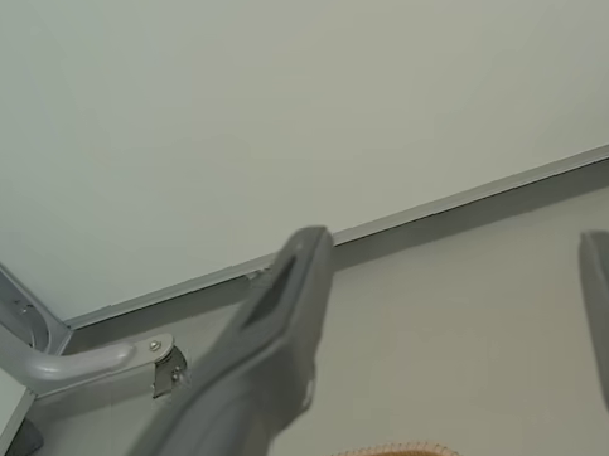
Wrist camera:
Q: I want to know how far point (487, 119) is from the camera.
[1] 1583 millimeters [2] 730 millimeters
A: [2] 730 millimeters
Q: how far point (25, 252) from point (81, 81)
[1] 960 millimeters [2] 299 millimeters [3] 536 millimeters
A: [2] 299 millimeters
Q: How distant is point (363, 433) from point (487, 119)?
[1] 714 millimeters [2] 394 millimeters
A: [2] 394 millimeters
